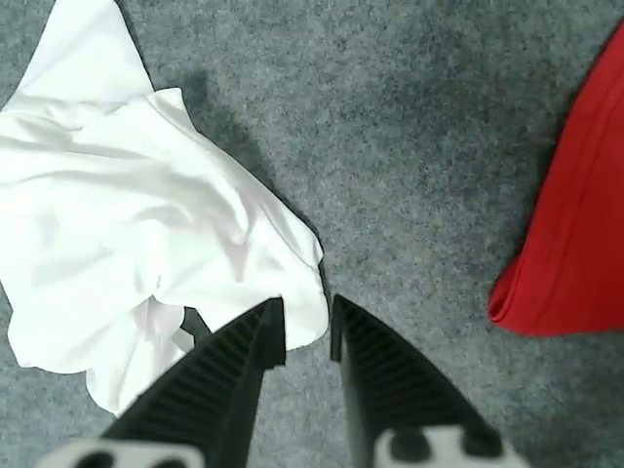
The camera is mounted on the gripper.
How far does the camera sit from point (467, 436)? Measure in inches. Estimated at 2.9 inches.
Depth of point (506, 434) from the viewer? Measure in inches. 9.7 inches or so.
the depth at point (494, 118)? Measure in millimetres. I'd estimate 231 millimetres.
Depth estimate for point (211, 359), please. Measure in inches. Maybe 4.0 inches.
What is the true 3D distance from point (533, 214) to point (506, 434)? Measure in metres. About 0.125 metres apart.
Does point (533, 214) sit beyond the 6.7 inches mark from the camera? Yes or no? yes
